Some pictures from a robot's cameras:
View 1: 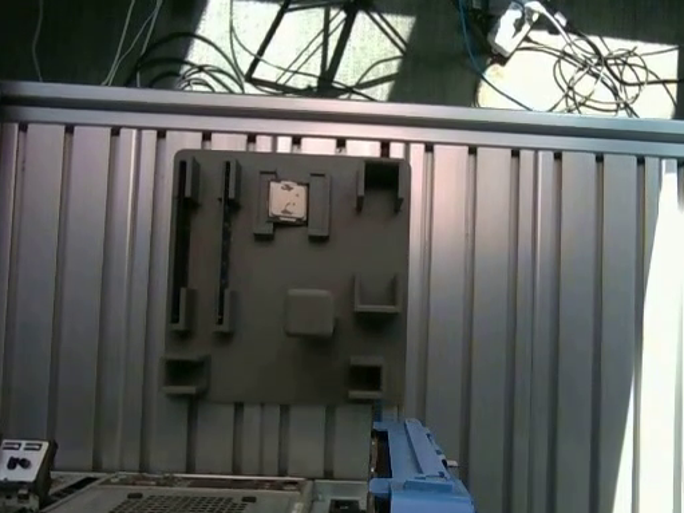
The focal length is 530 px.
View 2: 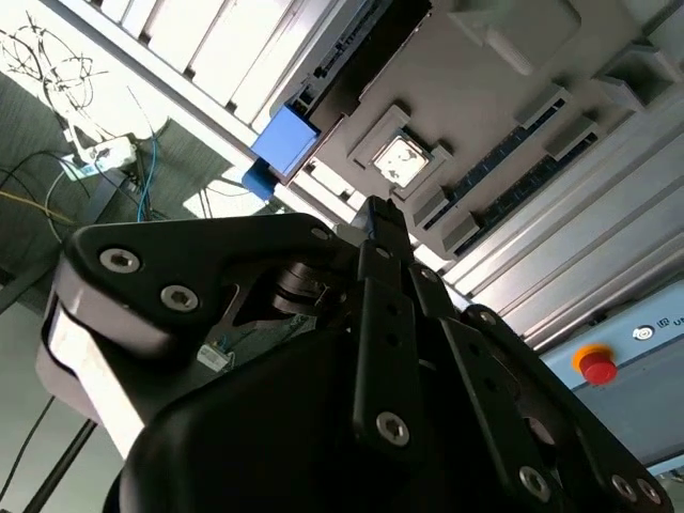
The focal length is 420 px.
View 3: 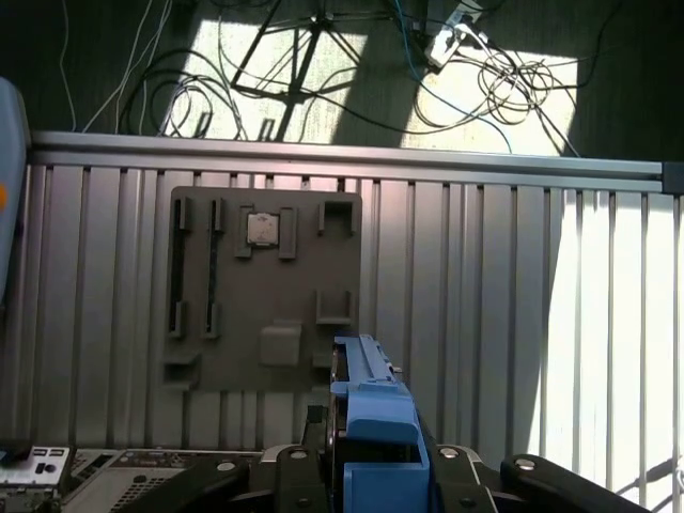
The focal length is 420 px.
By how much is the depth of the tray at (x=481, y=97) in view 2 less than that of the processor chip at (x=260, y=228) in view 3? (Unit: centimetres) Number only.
13.2
